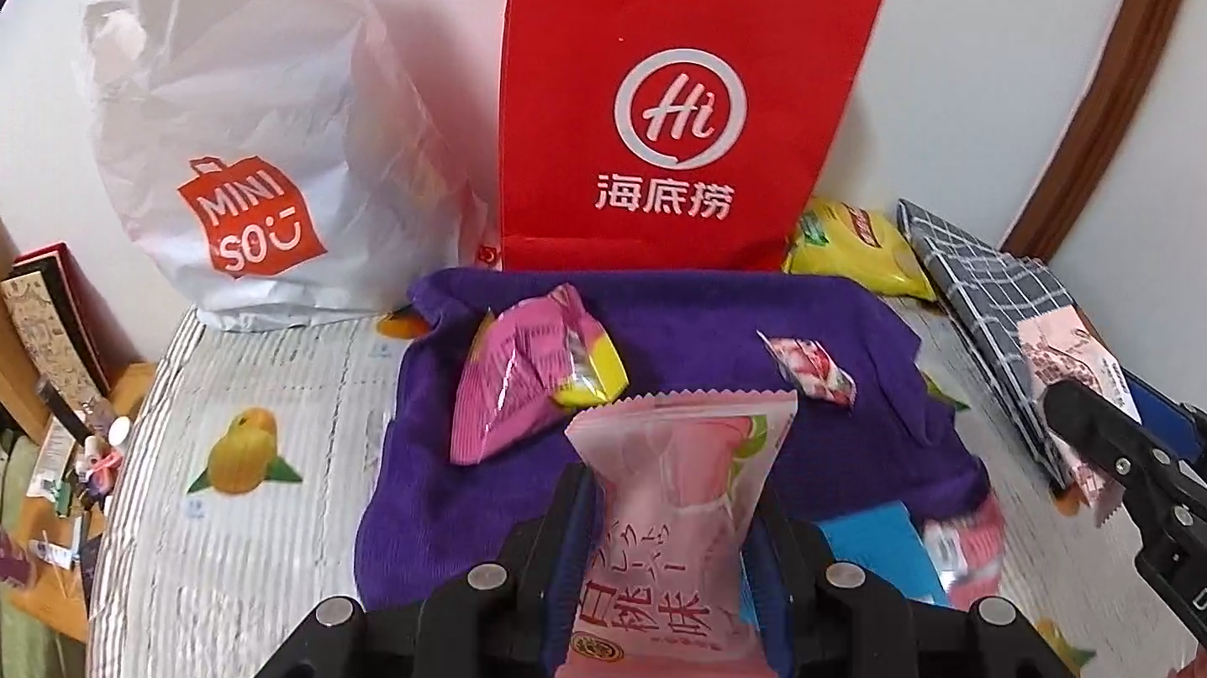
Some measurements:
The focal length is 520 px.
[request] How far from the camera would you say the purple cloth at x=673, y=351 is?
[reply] Approximately 14.2 inches
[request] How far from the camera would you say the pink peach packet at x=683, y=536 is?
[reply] Approximately 3.7 inches
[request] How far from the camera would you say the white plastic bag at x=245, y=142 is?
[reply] Approximately 7.5 inches
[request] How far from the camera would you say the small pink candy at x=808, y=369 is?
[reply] Approximately 13.5 inches
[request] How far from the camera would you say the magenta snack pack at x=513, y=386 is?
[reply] Approximately 10.2 inches
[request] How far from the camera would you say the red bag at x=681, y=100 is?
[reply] Approximately 11.7 inches
